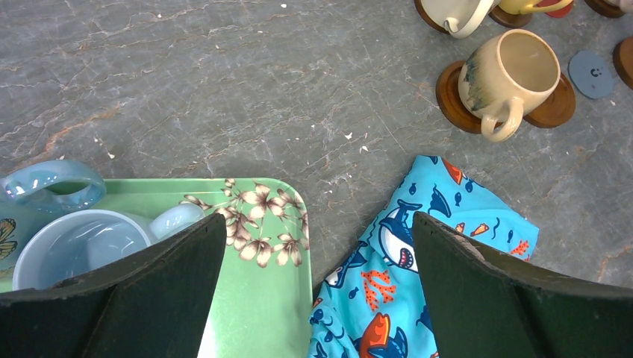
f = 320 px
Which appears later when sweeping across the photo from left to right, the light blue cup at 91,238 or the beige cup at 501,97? The beige cup
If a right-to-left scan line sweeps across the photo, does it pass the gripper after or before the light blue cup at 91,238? Before
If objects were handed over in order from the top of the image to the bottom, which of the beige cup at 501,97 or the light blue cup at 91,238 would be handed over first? The beige cup
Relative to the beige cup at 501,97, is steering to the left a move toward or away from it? Away from
